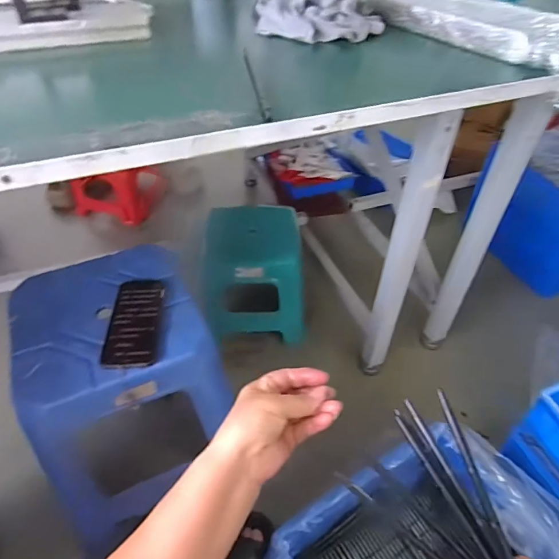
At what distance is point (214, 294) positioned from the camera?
1038 millimetres

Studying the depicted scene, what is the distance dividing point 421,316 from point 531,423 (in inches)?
13.82

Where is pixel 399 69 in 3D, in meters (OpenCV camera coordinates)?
(0.178, -0.313, 0.632)

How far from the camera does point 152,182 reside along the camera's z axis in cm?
156.7

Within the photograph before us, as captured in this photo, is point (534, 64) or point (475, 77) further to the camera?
point (475, 77)

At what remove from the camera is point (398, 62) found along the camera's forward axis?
62.9 centimetres

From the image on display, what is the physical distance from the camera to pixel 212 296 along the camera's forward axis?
103.9 centimetres

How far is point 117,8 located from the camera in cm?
60.9

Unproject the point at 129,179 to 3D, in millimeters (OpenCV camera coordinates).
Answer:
(-515, -342, 1458)

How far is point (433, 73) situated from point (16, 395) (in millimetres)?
720

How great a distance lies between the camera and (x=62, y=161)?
0.357m

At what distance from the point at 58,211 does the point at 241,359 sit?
961 millimetres

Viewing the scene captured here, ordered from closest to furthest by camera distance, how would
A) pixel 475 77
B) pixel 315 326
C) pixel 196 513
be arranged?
pixel 196 513 → pixel 475 77 → pixel 315 326

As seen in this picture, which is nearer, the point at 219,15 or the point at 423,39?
the point at 423,39

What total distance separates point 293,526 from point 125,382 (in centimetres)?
40.1

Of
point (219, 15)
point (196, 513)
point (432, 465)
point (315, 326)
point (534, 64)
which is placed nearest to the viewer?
point (196, 513)

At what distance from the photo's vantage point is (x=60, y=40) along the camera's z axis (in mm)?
579

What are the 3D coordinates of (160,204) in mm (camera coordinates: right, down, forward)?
(-462, -289, 1646)

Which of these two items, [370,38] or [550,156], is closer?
[370,38]

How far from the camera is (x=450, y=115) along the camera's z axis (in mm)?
632

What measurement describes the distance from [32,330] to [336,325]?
29.08 inches

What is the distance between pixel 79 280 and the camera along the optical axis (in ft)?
2.312

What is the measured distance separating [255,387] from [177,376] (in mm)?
233
